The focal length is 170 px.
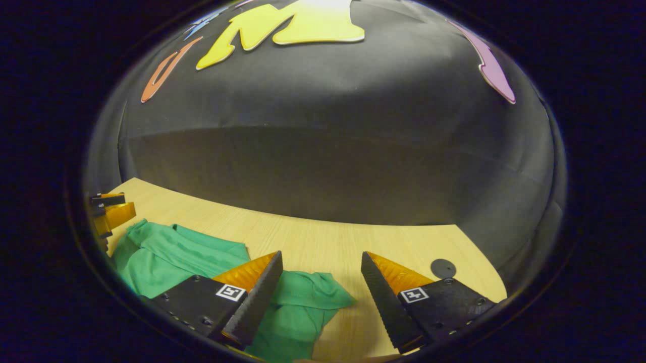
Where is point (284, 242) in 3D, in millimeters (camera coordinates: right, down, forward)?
(-58, 93, 218)

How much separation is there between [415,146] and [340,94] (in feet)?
0.406

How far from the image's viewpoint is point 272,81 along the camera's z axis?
15.9cm

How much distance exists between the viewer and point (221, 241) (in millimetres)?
184

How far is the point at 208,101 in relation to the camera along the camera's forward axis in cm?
17.3

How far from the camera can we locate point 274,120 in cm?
18.5

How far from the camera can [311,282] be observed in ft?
0.511

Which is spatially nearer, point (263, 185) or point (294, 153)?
point (294, 153)

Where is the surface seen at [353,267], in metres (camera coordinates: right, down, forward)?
(0.038, 0.120, 0.182)

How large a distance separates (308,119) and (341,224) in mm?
200

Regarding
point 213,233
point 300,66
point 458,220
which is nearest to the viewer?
point 300,66

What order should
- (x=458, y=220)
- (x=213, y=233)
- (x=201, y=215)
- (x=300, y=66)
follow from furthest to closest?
(x=458, y=220)
(x=201, y=215)
(x=213, y=233)
(x=300, y=66)

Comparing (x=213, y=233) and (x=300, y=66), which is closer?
(x=300, y=66)

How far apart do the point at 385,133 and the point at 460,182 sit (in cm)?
18.3

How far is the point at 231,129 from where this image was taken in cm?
19.3

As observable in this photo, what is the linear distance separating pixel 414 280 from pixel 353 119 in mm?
195

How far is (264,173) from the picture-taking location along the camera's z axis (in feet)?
0.759

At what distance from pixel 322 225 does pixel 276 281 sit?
0.522 feet

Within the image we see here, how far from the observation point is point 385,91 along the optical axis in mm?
153

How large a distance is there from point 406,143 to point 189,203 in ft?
1.380

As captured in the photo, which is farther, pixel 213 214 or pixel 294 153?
pixel 213 214

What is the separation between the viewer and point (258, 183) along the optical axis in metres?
0.243

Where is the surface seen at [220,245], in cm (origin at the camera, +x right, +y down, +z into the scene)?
(-14.6, 9.5, 17.6)
